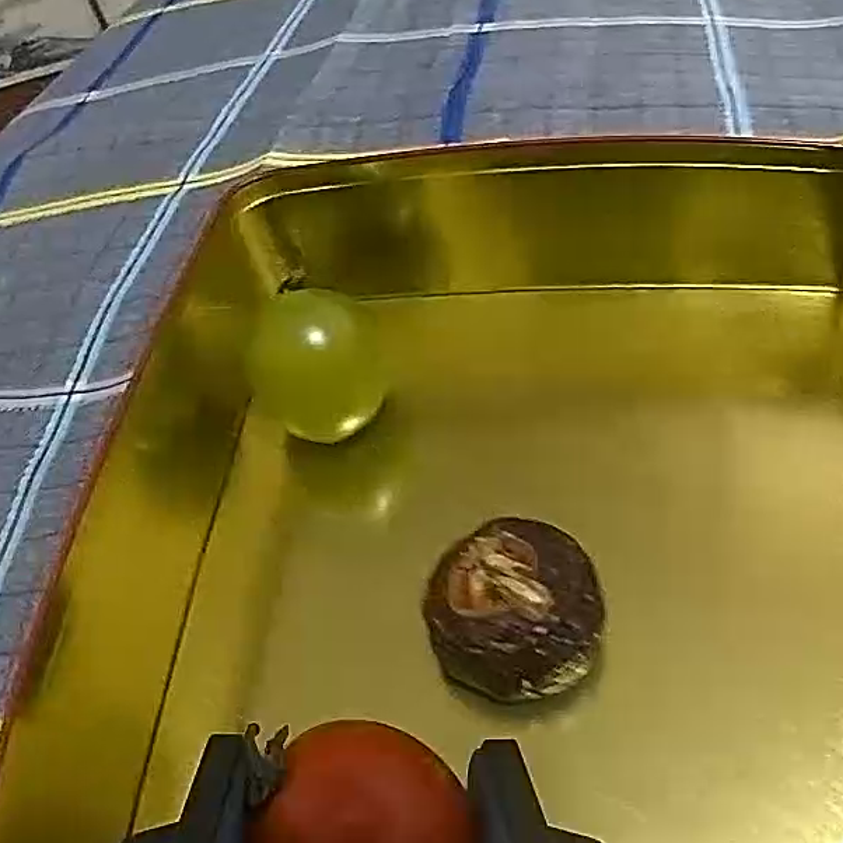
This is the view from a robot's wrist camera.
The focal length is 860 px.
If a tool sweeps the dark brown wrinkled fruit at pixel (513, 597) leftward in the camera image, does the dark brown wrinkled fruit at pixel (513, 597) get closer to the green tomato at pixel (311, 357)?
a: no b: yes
b
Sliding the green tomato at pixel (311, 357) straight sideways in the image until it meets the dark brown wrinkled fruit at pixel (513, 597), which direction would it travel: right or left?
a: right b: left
a
